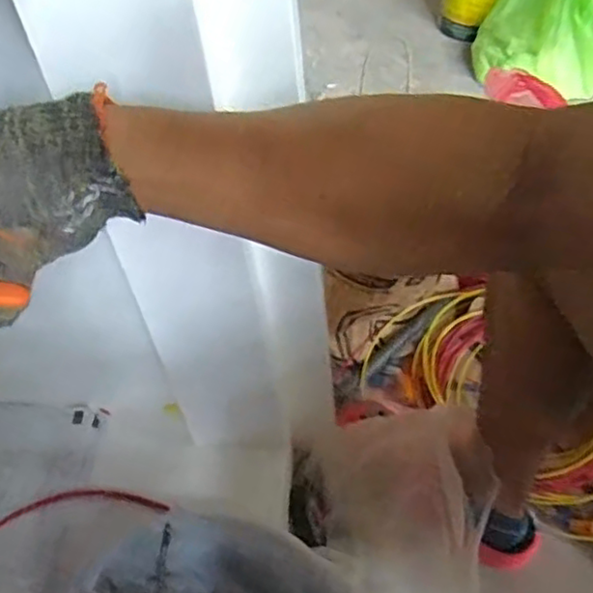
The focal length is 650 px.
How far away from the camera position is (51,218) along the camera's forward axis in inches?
12.38

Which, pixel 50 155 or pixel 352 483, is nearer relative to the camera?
pixel 50 155

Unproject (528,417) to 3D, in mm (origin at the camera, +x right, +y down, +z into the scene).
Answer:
(284, 150, 838)

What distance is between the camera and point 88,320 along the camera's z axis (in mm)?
642

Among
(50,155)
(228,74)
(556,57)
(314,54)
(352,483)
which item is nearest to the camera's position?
(50,155)

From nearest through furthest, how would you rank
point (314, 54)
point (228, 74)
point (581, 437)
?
point (228, 74) → point (581, 437) → point (314, 54)

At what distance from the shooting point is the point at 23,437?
0.76 meters

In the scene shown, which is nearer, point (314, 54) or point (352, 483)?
point (352, 483)

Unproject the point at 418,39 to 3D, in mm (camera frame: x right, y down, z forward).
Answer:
(289, -625, 1599)

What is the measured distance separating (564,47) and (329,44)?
512 mm

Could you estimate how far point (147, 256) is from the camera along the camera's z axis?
534 millimetres

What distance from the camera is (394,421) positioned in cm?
69.6

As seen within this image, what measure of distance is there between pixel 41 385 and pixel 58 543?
19.3 centimetres

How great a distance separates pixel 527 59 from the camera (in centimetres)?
142.9

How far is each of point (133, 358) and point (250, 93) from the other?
35.9cm

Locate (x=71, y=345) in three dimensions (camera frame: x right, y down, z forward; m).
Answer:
(-0.245, 0.053, 0.685)

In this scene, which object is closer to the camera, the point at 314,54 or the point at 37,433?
the point at 37,433

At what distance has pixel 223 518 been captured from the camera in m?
0.65

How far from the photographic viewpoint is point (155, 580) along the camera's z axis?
60.9cm

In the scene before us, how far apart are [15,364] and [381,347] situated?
0.49 metres

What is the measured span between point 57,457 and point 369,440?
0.36 meters

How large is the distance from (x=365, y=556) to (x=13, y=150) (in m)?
0.60

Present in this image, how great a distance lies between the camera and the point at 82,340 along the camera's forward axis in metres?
0.68
